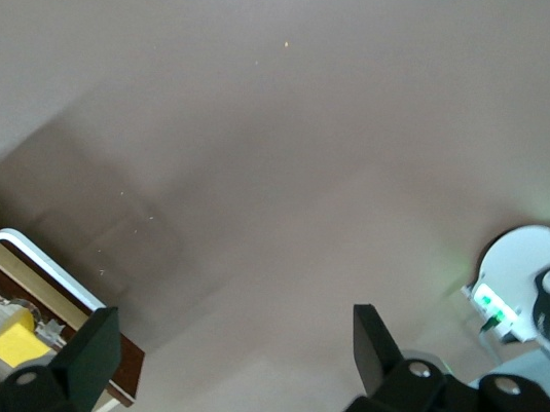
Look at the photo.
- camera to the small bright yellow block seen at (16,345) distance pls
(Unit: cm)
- About 44 cm.
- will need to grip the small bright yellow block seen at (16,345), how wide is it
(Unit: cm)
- About 5 cm.
